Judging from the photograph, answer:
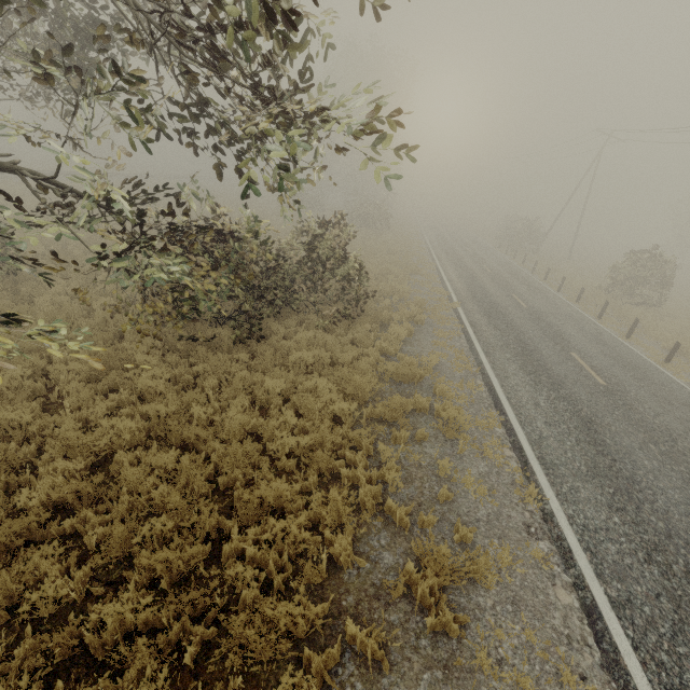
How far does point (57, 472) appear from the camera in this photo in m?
5.26

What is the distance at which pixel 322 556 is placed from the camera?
471 cm

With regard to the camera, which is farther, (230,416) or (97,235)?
(97,235)

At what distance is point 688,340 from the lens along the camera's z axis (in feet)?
52.5

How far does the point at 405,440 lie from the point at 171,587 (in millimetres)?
4721

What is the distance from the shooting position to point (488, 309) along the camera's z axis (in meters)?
16.2

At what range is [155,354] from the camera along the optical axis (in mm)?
9039

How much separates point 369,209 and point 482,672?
1355 inches

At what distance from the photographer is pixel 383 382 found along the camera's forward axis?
9289 mm

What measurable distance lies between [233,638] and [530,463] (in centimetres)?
623

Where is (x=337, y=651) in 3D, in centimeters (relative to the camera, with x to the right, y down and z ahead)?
(-8, 355, 400)

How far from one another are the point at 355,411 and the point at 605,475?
532 centimetres

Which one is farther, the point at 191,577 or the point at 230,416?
the point at 230,416

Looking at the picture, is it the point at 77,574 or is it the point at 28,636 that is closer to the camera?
the point at 28,636

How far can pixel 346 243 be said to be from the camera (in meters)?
11.0

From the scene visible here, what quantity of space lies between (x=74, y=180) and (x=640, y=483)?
10.6 metres

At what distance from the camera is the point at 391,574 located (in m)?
4.94

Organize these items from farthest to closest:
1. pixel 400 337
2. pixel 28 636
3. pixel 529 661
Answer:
1. pixel 400 337
2. pixel 529 661
3. pixel 28 636

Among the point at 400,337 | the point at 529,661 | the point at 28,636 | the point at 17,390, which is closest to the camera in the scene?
the point at 28,636

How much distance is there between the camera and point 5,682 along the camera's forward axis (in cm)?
350

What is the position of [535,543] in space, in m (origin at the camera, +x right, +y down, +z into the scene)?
(3.15, 3.29, 5.71)
